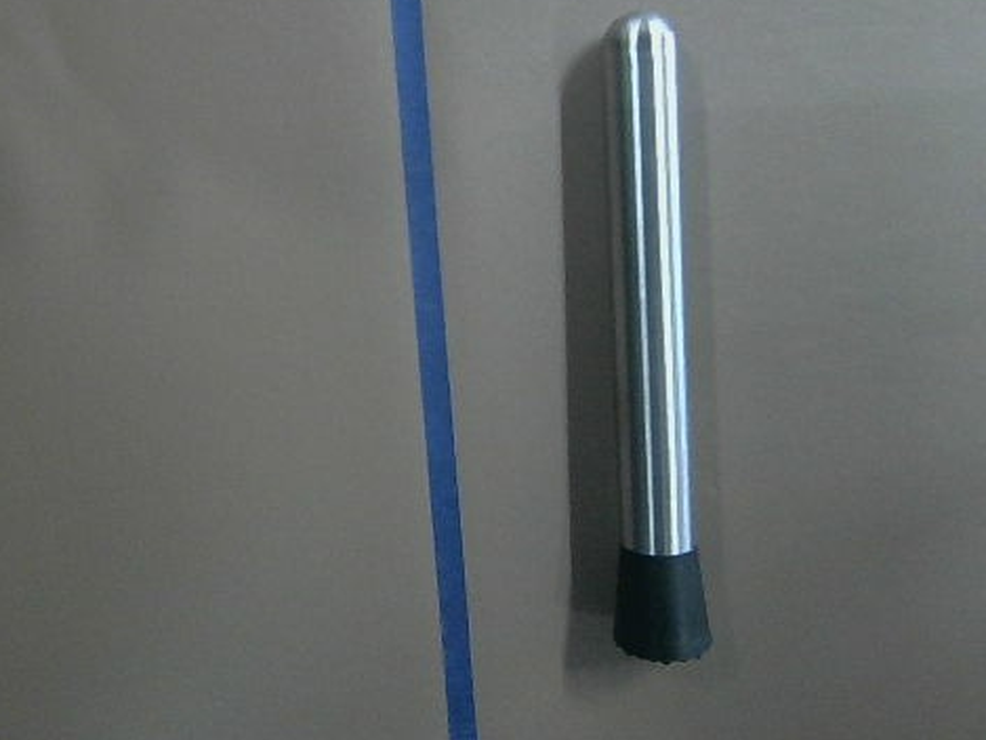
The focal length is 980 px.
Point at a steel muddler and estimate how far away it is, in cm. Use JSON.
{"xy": [656, 362], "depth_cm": 31.7}
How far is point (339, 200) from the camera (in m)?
0.325
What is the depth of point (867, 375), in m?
0.338
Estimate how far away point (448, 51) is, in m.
0.321
